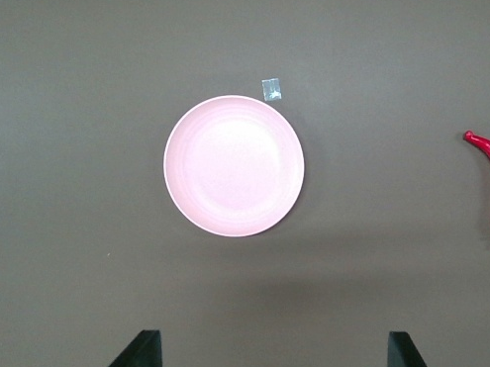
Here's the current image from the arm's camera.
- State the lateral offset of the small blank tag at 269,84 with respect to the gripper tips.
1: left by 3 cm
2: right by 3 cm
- 1: left by 3 cm
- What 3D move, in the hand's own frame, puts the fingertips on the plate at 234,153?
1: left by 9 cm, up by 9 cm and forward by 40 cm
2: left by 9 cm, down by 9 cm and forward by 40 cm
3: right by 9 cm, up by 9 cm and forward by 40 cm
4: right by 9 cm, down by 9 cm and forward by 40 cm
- 1: left by 9 cm, up by 9 cm and forward by 40 cm
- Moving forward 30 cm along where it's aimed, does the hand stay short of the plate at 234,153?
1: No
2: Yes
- 2: Yes
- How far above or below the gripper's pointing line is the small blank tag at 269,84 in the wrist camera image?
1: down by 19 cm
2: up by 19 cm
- 2: up by 19 cm
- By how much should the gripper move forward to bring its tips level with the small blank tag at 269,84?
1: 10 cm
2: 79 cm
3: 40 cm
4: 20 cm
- 3: 40 cm
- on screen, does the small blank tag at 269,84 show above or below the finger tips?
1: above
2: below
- 1: above
